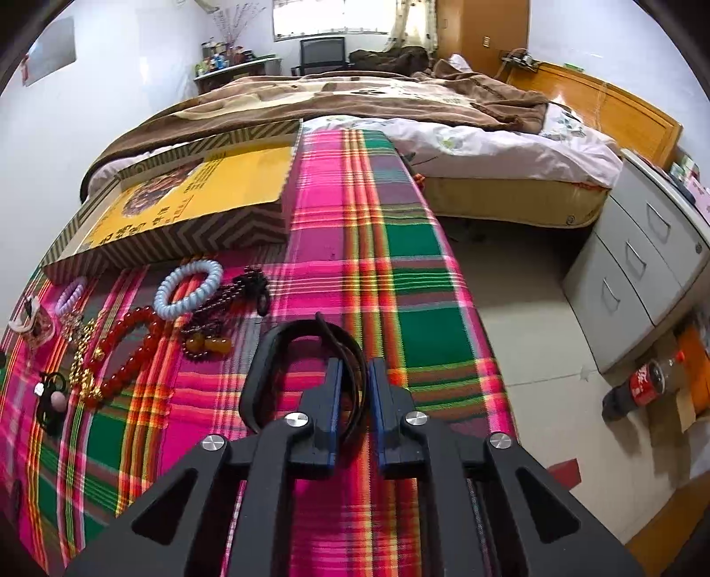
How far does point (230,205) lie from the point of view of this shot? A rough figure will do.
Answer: From the lens, point (230,205) is about 9 in away.
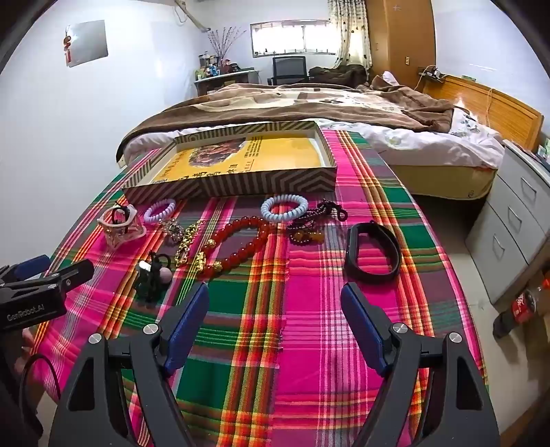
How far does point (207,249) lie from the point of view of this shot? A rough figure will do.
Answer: From the lens, point (207,249) is about 8 in away.
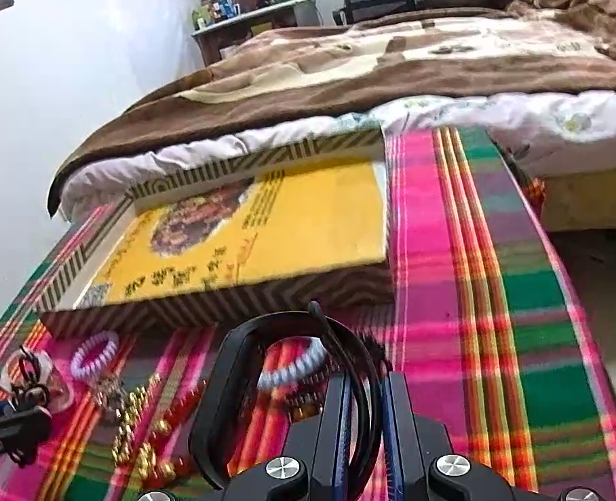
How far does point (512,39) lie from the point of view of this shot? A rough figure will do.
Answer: From the lens, point (512,39) is about 42 in away.
